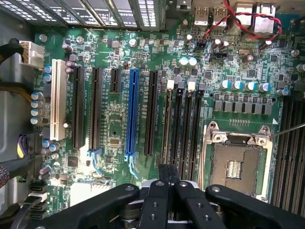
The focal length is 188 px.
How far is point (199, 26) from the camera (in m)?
0.185
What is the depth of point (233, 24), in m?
0.174
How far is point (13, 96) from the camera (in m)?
0.192
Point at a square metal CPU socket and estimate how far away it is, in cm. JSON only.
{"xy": [237, 162], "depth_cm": 20.5}
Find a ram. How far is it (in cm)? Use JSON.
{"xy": [167, 129], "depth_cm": 20.3}
